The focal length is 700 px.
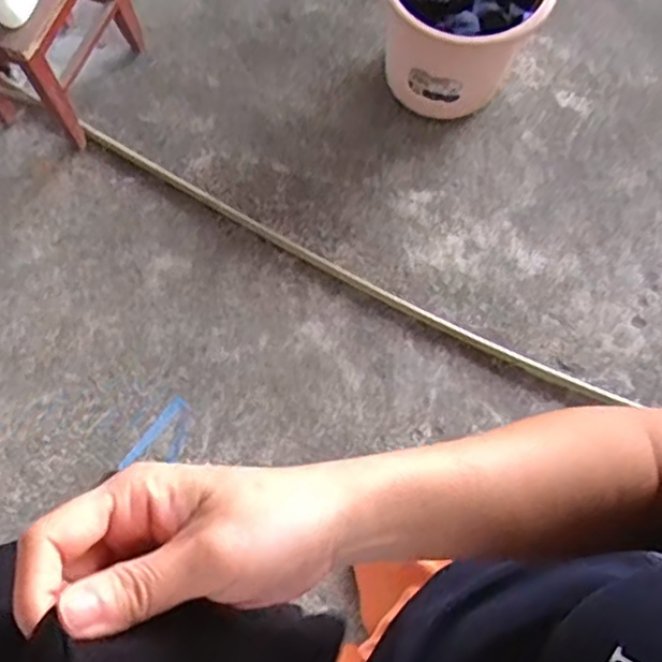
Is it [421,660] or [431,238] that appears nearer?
[421,660]

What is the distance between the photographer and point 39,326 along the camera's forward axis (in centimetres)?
141.5

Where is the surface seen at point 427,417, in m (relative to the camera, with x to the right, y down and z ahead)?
(0.187, 0.170, 1.391)

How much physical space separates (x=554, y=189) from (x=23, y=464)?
4.056 feet

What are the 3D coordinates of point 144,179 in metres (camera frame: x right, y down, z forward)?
(-0.405, -0.328, 1.500)

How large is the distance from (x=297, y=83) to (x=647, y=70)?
33.54 inches

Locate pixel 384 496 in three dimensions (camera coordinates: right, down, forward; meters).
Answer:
(0.021, 0.064, 0.276)

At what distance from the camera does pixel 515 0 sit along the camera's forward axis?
1332 mm

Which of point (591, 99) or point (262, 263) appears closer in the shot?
point (262, 263)

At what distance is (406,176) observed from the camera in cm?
156.4

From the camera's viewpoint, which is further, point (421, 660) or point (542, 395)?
point (542, 395)

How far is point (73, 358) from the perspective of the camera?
1418 mm

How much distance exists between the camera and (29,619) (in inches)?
8.25

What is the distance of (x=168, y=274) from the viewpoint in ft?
4.817

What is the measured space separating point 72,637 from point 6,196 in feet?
4.875

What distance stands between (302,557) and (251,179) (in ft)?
4.518

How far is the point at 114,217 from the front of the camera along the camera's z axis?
4.868ft

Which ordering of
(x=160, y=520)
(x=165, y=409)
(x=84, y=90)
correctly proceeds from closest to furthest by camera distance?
(x=160, y=520) < (x=165, y=409) < (x=84, y=90)

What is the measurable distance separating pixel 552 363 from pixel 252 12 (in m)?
1.048

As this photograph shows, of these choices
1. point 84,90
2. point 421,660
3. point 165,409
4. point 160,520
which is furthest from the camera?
point 84,90

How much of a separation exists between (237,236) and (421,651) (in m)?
1.181

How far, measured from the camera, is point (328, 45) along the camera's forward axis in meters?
1.619

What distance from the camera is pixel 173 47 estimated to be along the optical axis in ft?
5.234
